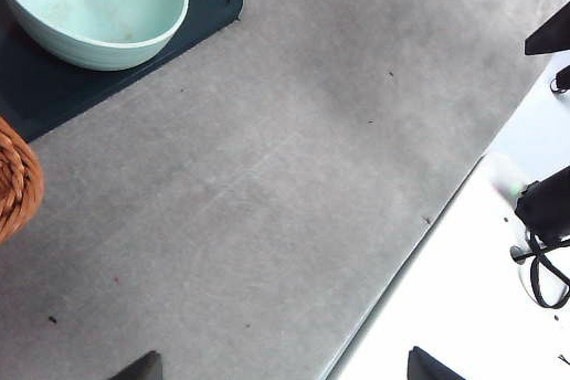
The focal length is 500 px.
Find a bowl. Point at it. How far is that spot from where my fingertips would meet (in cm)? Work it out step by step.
Where the fingertips would meet: at (290, 363), depth ≈ 12.3 cm
Bowl: at (103, 23), depth ≈ 37.9 cm
Forward = object depth - fingertip depth = 37.9 - 12.3 = 25.6 cm
Right of the fingertips ≈ -13.9 cm
Down from the fingertips ≈ -19.4 cm
Straight-line distance = sqrt(forward^2 + right^2 + down^2) = sqrt(25.6^2 + (-13.9)^2 + (-19.4)^2) = 35.0 cm
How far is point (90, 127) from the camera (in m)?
0.348
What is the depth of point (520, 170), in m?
0.547
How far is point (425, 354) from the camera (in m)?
0.117
